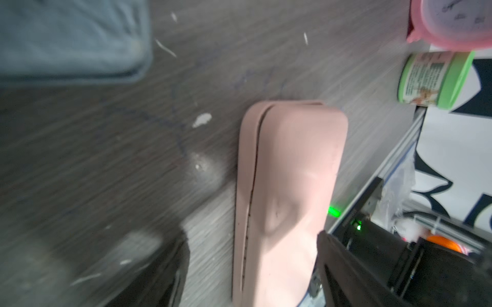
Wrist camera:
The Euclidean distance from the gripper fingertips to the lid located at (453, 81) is 28 centimetres.
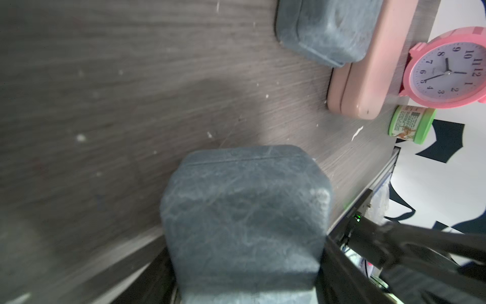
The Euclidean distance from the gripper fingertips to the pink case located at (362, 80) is 14 centimetres.
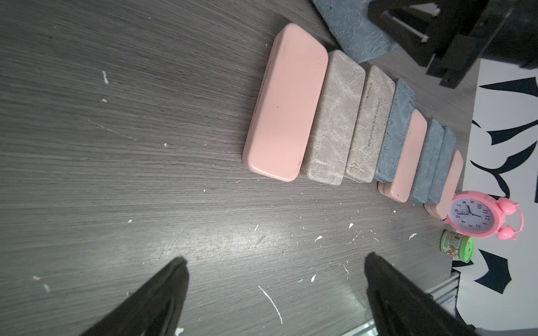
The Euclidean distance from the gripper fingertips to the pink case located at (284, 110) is 15 centimetres.
